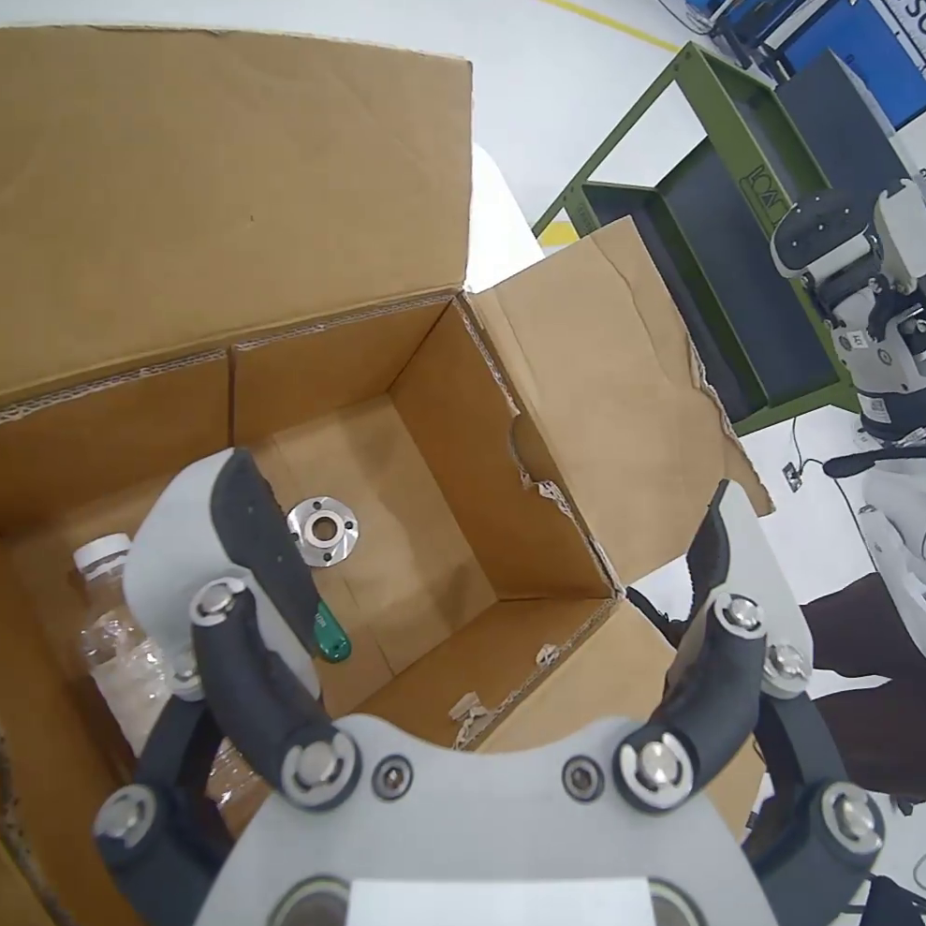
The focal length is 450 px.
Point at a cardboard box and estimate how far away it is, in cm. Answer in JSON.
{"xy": [177, 247], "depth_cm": 18.0}
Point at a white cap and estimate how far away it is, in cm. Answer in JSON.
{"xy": [115, 546], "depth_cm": 25.8}
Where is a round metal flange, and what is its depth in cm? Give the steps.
Pixel: (323, 525)
Edges: (311, 498), (340, 561)
Size in the image = sqrt((340 - 311)**2 + (561 - 498)**2) = 69 px
Real size ~ 5.6 cm
Depth = focal length * real size / size in the image = 450 * 5.6 / 69 = 36.5 cm
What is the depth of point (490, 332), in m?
0.29
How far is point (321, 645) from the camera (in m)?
0.33
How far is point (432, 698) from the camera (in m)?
0.29
